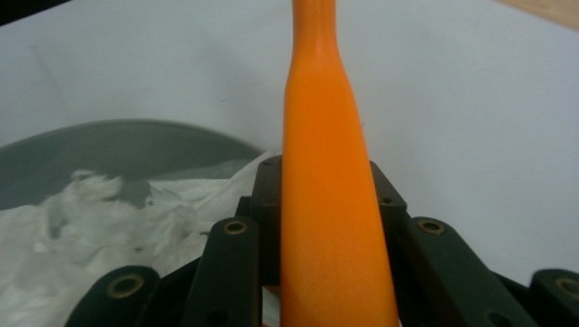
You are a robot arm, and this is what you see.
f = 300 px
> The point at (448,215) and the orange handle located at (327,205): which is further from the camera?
the point at (448,215)
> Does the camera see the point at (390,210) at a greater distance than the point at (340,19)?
no
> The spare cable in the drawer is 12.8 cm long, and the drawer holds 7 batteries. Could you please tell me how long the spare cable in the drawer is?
The spare cable in the drawer is 12.8 cm long.
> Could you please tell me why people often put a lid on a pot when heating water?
A lid keeps heat in, so the water boils sooner.
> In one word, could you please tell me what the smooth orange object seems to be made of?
Plastic
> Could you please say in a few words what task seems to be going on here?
Gripping a handled object
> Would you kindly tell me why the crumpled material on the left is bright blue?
The crumpled material on the left is actually white, not bright blue.
